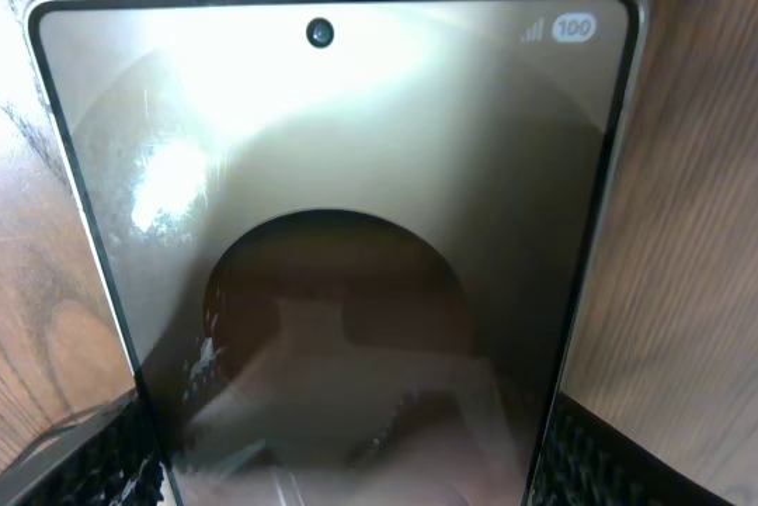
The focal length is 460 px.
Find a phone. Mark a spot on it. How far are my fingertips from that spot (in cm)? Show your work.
Where the fingertips would meet: at (354, 415), depth ≈ 9.5 cm
Phone: at (341, 159), depth ≈ 6.5 cm
Forward = object depth - fingertip depth = 6.5 - 9.5 = -3.0 cm
Right of the fingertips ≈ -0.1 cm
Down from the fingertips ≈ -4.7 cm
Straight-line distance = √(forward² + right² + down²) = √((-3.0)² + (-0.1)² + (-4.7)²) = 5.6 cm
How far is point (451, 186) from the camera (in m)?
0.07
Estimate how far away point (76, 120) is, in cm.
6.4
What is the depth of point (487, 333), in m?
0.08
